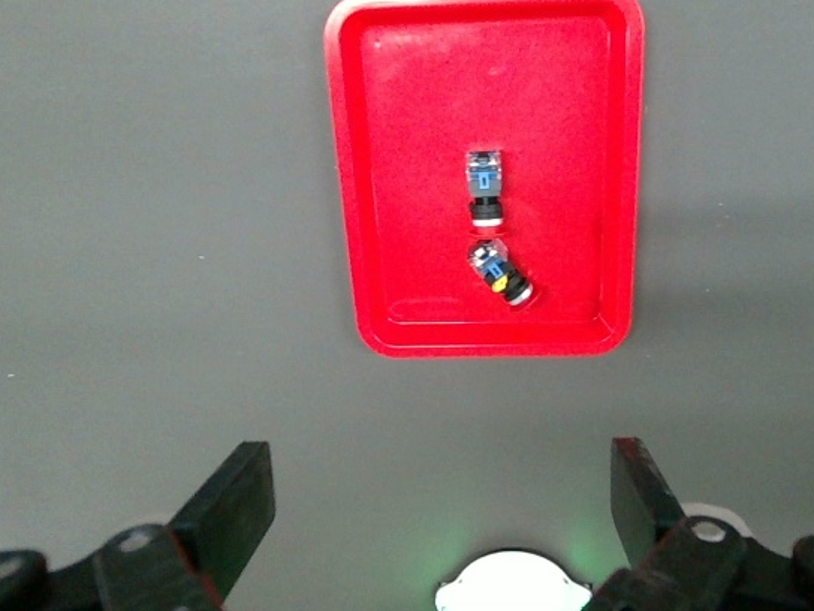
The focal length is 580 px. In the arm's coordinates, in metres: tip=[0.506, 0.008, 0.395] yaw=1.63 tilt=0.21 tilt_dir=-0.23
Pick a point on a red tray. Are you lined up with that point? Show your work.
Red tray: pixel (401, 163)
Going straight down, the gripper lands at: (493, 208)
Error right in the image ≈ -0.086 m
Error up in the image ≈ 0.036 m
Image right, in the arm's axes = (cos(yaw), sin(yaw)) = (cos(1.63), sin(1.63)) = (-0.059, 0.998)
Image up, in the arm's axes = (-sin(yaw), cos(yaw)) = (-0.998, -0.059)
Move = error right × image right + error up × image up = -0.086 × (-0.059, 0.998) + 0.036 × (-0.998, -0.059) = (-0.031, -0.088) m
Goal = tip + move = (0.506, 0.008) + (-0.031, -0.088) = (0.475, -0.080) m
Distance to move = √((-0.031)² + (-0.088)²) = 0.093 m
Lined up (within 0.02 m)? 0.093 ≥ 0.02, so no
